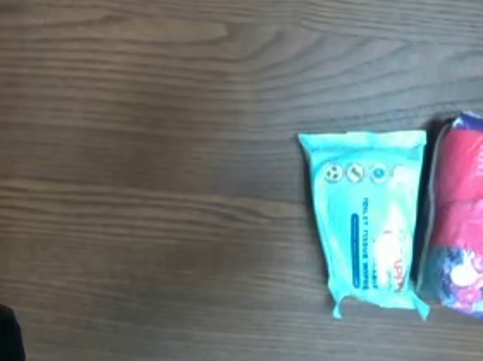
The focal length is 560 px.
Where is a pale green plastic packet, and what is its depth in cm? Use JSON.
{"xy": [365, 164], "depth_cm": 37.9}
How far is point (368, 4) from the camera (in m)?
0.41
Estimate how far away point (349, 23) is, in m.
0.41
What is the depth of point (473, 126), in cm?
35.8
